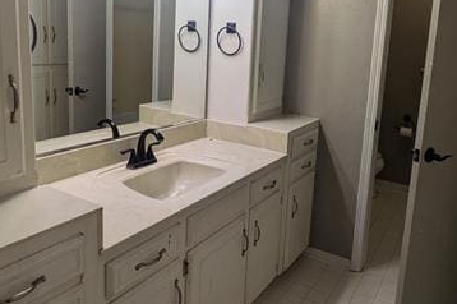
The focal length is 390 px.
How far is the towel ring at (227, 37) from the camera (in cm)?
218.6
